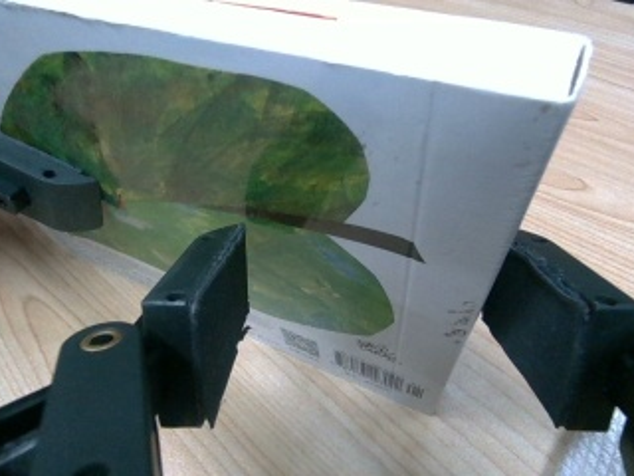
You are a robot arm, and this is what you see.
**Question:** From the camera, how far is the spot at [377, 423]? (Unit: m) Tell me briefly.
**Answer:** Its depth is about 0.147 meters.

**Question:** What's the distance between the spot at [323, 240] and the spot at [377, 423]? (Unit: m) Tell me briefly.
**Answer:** Best guess: 0.090 meters.

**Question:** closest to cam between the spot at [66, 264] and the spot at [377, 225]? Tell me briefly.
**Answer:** The spot at [377, 225], it seems.

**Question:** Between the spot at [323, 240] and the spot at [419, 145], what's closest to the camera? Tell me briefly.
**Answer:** Closer: the spot at [419, 145]

